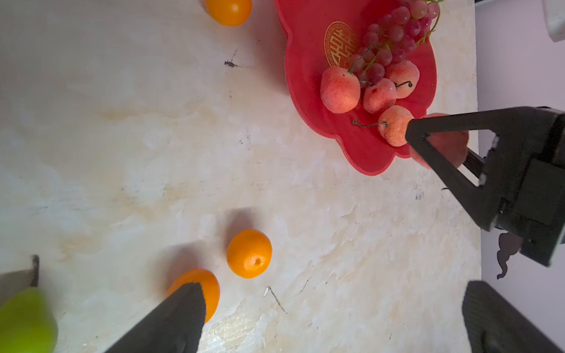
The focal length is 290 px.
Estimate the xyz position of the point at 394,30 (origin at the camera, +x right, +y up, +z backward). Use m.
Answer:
(0.126, 0.154, -0.293)

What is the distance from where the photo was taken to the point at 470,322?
89 millimetres

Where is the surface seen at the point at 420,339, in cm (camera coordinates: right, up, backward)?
(20.5, -22.1, -42.4)

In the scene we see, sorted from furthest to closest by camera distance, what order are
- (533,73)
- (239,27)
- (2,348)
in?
(533,73) > (239,27) > (2,348)

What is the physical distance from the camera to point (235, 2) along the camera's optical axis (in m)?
0.201

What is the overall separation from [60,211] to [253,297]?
5.65 inches

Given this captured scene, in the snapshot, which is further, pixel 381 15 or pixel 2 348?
pixel 381 15

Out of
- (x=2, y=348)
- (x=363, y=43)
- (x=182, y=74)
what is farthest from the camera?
(x=363, y=43)

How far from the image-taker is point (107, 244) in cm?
19.7

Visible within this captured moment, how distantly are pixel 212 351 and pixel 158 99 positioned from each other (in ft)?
0.572

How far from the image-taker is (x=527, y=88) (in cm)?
52.6

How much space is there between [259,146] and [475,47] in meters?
0.583

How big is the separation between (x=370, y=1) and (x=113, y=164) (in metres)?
0.305

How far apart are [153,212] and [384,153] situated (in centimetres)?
20.9

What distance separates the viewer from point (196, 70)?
21.8 cm

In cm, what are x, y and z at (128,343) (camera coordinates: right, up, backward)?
(-3.4, -3.5, -7.9)

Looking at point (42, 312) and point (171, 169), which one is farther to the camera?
point (171, 169)

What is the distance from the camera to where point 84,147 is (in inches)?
7.33

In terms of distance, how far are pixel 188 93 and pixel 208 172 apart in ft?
0.183

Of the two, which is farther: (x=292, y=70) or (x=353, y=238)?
(x=353, y=238)

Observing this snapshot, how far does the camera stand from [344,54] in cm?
30.3

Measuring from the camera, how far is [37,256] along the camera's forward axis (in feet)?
0.592

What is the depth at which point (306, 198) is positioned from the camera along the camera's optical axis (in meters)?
0.285
